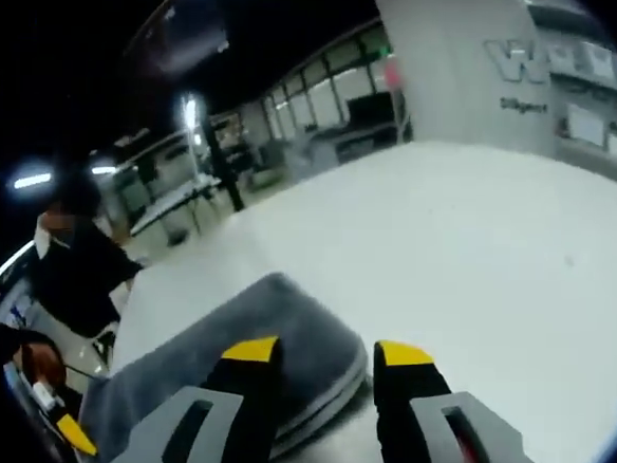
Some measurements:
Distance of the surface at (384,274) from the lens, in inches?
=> 9.7 inches
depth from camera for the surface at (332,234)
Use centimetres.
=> 37.0 centimetres
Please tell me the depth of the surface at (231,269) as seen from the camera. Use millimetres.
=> 371 millimetres
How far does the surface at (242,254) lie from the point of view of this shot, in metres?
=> 0.409 metres
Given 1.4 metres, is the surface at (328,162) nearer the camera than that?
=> no
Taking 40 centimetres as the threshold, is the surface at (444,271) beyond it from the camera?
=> no
